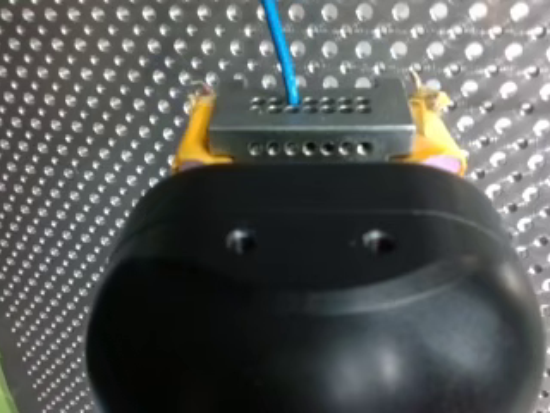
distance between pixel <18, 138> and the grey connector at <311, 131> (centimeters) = 38.2
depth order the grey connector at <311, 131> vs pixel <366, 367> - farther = grey connector at <311, 131>
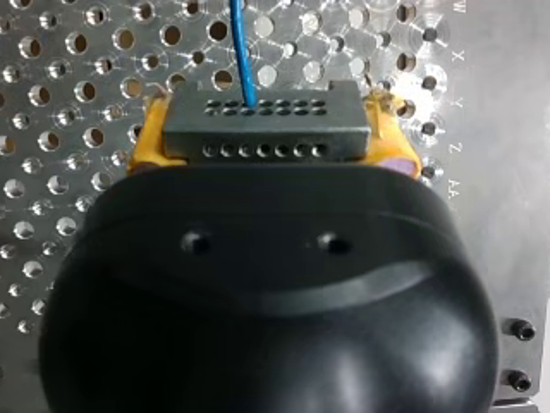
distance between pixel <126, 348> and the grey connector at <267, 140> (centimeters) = 6.6
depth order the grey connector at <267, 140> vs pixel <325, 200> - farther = grey connector at <267, 140>
